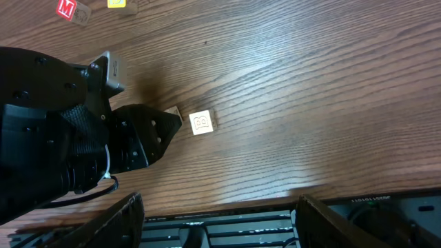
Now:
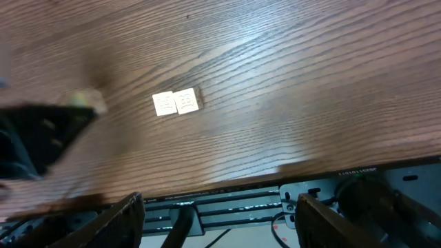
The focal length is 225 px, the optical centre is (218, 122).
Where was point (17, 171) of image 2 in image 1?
moved
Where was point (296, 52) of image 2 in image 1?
[309, 78]
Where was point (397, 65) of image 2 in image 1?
[409, 95]
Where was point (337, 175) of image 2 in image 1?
[350, 202]
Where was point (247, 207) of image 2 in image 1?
[257, 230]
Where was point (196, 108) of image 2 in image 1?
[211, 130]
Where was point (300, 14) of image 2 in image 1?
[313, 43]
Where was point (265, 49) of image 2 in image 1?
[279, 76]
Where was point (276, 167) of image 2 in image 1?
[287, 191]
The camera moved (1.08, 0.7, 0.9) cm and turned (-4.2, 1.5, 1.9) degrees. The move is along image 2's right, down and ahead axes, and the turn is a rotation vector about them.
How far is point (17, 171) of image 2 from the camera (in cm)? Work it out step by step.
In image 1: it moved, so can't triangulate
Depth ≈ 20.3 cm
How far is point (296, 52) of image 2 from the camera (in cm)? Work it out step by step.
In image 1: (309, 78)
Lens distortion: small
Without the rotation = (309, 78) rotated by (4.2, -1.5, -1.9) degrees = (302, 58)
Shift in x = 302 − 296 = 6 px, too small to triangulate
Depth ≈ 28.9 cm
